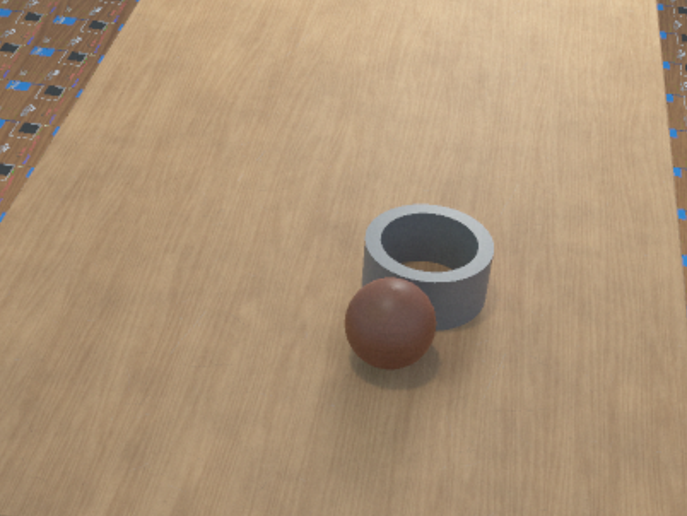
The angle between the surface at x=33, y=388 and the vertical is 90 deg.
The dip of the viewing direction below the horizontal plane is 37 deg.
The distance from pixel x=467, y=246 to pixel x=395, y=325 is 6 inches.
